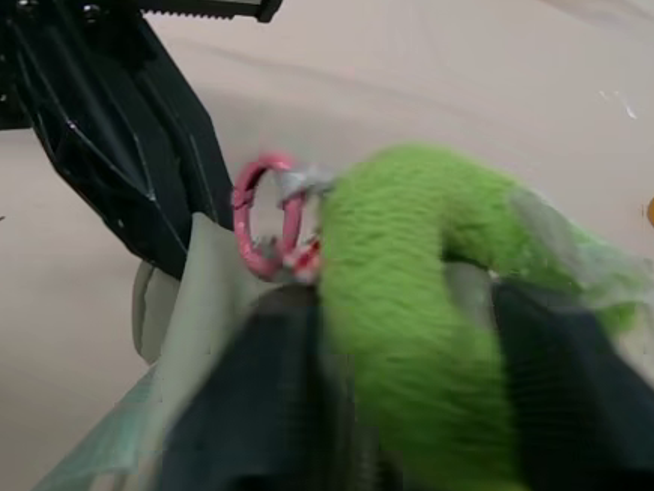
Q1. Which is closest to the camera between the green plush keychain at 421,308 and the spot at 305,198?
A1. green plush keychain at 421,308

